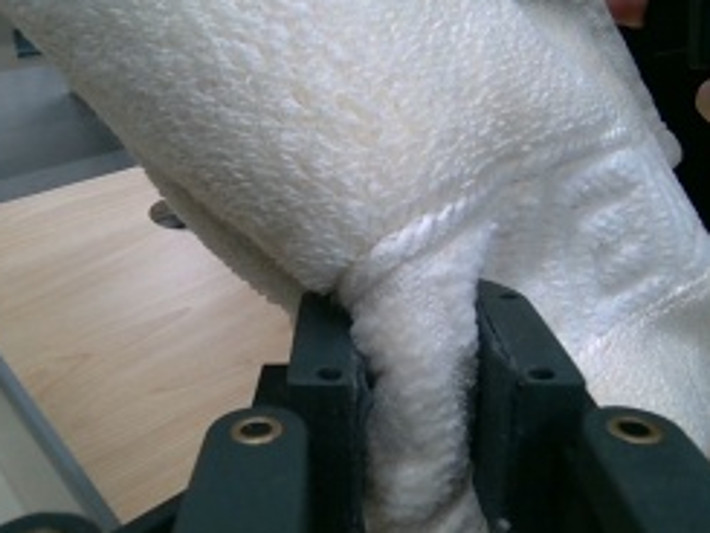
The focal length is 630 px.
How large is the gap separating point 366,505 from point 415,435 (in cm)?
1.2

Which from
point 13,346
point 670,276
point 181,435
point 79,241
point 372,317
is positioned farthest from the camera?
point 79,241

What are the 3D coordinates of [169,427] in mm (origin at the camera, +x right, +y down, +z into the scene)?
(-102, 89, 341)

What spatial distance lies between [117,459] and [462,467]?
278mm

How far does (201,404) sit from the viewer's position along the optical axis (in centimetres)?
35.6

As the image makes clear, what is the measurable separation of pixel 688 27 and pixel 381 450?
0.19 m

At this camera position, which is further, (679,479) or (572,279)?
(572,279)

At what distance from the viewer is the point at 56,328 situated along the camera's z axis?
15.29 inches

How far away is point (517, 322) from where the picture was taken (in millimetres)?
89

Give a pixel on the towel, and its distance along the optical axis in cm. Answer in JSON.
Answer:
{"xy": [427, 123], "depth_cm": 9.5}

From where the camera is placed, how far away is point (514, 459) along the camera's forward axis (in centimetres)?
7.8

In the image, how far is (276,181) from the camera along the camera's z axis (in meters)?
0.09

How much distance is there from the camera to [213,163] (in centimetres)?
8.4

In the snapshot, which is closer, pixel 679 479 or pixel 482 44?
pixel 679 479

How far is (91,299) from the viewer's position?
41.4 centimetres

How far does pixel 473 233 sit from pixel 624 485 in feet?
0.15

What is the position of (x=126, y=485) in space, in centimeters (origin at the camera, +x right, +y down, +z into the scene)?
(-11.5, 11.0, 30.8)

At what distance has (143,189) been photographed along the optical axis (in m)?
0.53
